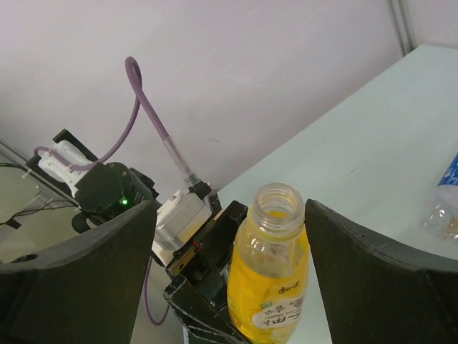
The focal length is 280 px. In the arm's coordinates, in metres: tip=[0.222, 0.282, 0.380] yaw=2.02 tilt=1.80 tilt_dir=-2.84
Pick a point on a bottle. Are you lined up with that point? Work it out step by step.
Bottle: pixel (268, 283)
Where the gripper would land if it went straight down: (247, 226)
Error right in the picture: about -0.007 m (as if seen from straight overhead; perspective puts the point's pixel right of the landing spot)
Error up in the picture: about -0.015 m
Picture right, in the arm's axes = (cos(yaw), sin(yaw)) = (cos(2.02), sin(2.02)) = (-0.434, 0.901)
Picture up, in the arm's axes = (-sin(yaw), cos(yaw)) = (-0.901, -0.434)
Move = error right * picture right + error up * picture up = -0.007 * (-0.434, 0.901) + (-0.015) * (-0.901, -0.434) = (0.017, 0.000) m
New position = tip + move = (0.222, 0.282) + (0.017, 0.000) = (0.239, 0.282) m
Distance to move = sqrt(0.017^2 + 0.000^2) = 0.017 m
Lined up (within 0.02 m)? 0.017 < 0.02, so yes
